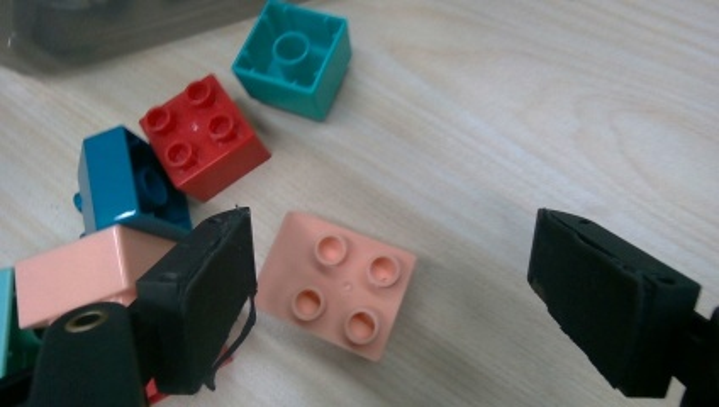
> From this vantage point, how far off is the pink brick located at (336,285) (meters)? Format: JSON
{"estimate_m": 0.109}
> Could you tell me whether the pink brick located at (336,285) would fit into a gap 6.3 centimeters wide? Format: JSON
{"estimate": true}
